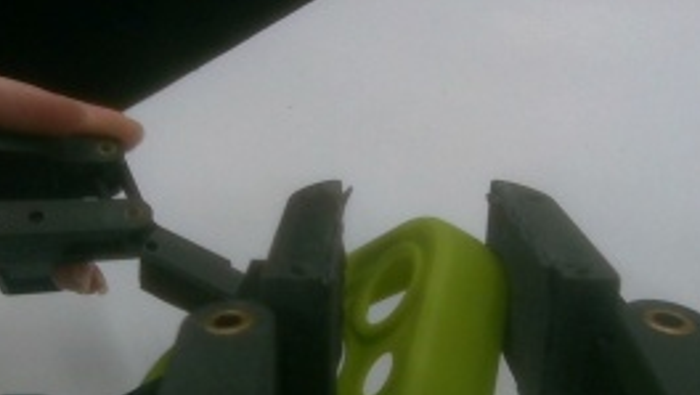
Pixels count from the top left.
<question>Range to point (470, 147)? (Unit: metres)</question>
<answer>0.304 metres</answer>
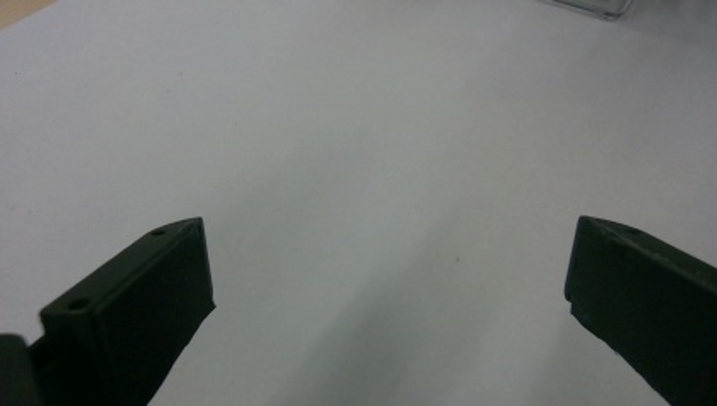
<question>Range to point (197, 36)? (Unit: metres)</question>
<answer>0.258 metres</answer>
